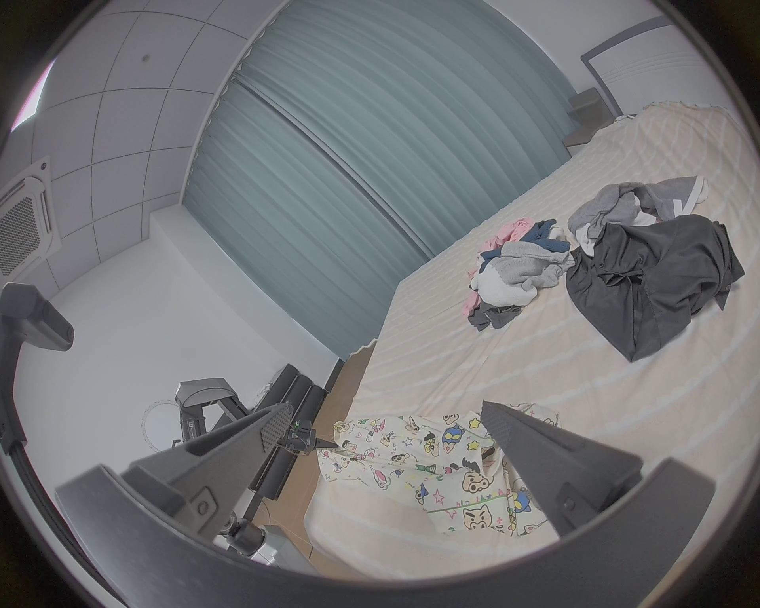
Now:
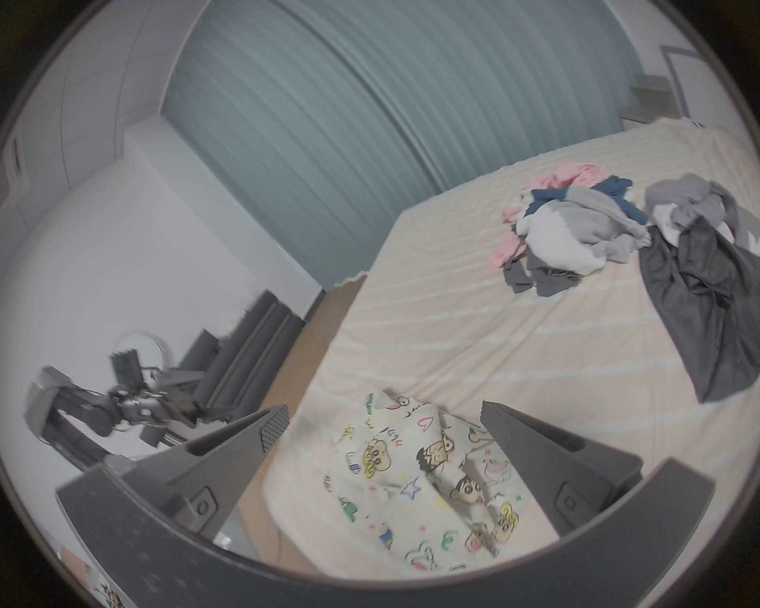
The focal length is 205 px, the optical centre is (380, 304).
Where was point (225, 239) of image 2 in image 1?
[248, 320]
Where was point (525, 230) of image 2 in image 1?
[476, 285]
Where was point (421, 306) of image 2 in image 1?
[418, 355]
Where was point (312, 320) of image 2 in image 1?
[332, 390]
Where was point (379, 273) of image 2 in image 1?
[386, 337]
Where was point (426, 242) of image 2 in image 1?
[419, 306]
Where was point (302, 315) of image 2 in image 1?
[323, 385]
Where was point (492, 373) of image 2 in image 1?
[466, 387]
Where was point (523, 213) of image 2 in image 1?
[478, 272]
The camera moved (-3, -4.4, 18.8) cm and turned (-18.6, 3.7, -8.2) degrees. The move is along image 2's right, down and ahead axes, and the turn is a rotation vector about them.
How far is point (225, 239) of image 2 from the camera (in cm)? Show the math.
Match in image 1: (248, 320)
Lens distortion: too large to triangulate
Estimated depth ≈ 155.9 cm
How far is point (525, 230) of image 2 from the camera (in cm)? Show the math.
Match in image 1: (476, 285)
Lens distortion: too large to triangulate
Estimated depth ≈ 34.2 cm
